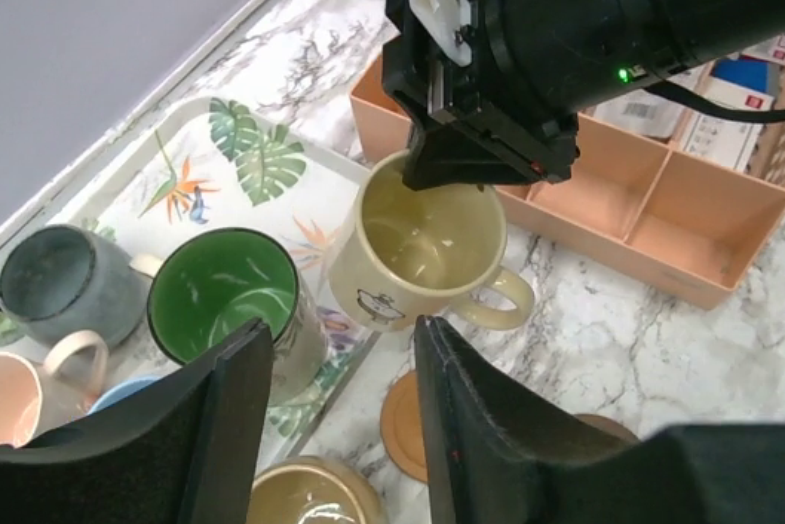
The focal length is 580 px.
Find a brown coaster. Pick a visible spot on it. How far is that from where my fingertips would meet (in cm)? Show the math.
Where the fingertips would meet: at (342, 329), depth ≈ 14.9 cm
Brown coaster: at (402, 438), depth ≈ 43.5 cm
Ahead = object depth - fingertip depth = 43.5 - 14.9 = 28.6 cm
Right of the fingertips ≈ 3.1 cm
Down from the fingertips ≈ 11.7 cm
Straight-line distance = √(ahead² + right² + down²) = √(28.6² + 3.1² + 11.7²) = 31.1 cm
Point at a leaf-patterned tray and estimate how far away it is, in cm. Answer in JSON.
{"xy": [214, 166], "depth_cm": 56.7}
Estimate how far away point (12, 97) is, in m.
0.52
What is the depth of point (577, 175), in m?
0.49
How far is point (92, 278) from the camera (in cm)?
42.6
